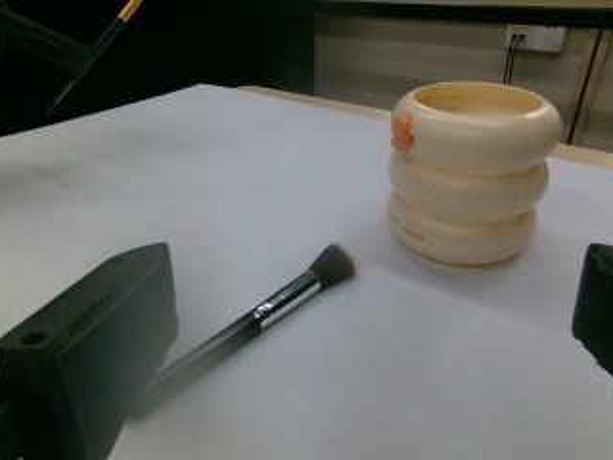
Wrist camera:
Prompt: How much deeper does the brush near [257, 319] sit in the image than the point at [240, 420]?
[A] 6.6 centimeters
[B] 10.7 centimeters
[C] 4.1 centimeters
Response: [C]

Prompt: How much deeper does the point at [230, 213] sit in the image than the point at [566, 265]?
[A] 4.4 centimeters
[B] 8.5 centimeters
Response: [B]

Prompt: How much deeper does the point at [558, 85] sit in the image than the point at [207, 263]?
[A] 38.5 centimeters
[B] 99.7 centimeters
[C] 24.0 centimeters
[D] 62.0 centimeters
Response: [B]

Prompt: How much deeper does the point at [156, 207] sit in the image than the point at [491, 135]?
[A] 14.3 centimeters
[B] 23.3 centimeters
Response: [A]

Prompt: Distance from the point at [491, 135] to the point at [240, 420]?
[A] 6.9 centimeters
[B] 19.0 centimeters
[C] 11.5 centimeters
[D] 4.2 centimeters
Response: [B]

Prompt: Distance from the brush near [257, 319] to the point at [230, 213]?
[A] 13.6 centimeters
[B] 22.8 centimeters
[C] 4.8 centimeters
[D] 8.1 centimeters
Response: [A]

